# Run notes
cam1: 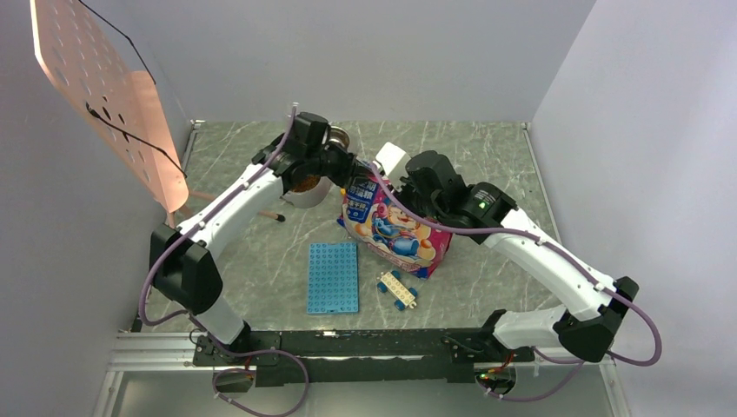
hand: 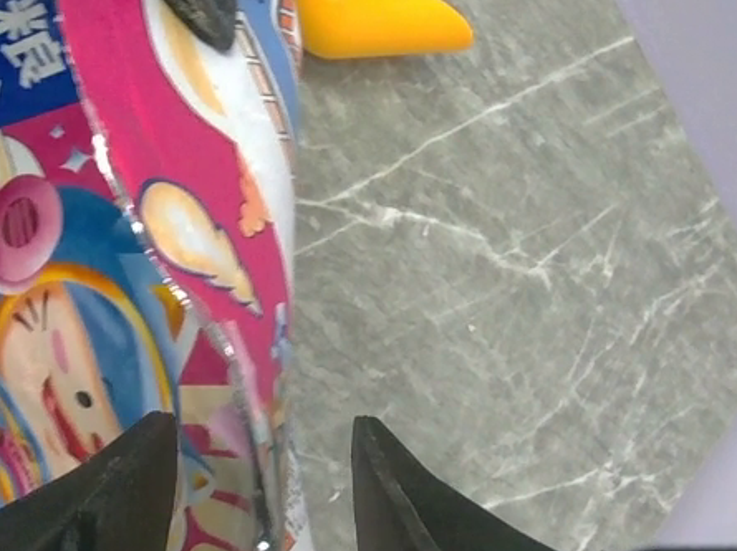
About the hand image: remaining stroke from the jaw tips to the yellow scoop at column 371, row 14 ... 0.315m
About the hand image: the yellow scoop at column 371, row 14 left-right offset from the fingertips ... 0.051m to the right
